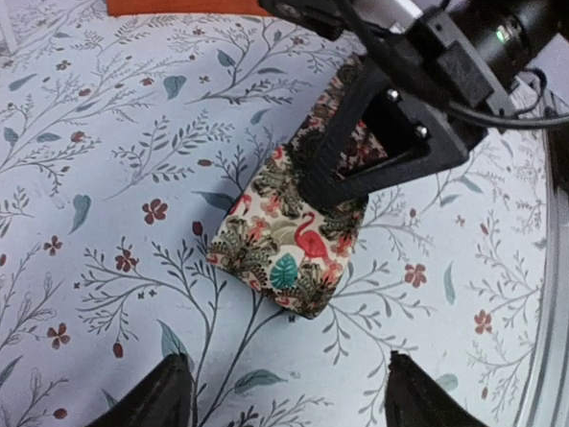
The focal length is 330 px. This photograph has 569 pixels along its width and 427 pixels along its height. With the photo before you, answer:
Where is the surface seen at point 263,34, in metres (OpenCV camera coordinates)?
(-0.023, -0.192, 0.315)

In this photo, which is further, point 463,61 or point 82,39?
point 82,39

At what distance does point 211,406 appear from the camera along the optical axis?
13.9 centimetres

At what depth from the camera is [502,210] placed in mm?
248

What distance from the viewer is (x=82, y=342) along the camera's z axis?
5.52 inches

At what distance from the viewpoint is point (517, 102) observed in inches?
14.70

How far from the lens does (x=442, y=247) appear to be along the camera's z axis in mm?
214

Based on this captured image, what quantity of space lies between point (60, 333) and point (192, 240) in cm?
9.3

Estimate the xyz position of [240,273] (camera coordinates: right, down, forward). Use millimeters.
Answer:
(-20, 28, 148)

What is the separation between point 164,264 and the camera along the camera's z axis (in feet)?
0.565

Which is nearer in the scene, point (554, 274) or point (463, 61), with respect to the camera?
point (463, 61)

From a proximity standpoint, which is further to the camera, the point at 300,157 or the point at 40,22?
the point at 40,22

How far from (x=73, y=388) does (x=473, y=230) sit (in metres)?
0.285

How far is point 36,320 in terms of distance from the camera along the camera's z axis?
0.455ft

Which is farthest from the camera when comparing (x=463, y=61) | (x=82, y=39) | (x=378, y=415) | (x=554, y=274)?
(x=82, y=39)

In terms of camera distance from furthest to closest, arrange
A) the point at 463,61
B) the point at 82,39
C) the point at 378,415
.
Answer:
the point at 82,39 → the point at 378,415 → the point at 463,61

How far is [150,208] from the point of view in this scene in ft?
0.617

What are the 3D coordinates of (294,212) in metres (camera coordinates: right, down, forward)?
(0.004, 0.000, 0.151)

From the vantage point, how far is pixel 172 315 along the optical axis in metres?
0.159

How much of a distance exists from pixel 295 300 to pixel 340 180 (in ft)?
0.197

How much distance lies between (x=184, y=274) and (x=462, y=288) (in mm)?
181

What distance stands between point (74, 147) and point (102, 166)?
0.033 meters

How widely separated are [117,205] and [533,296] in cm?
31.3
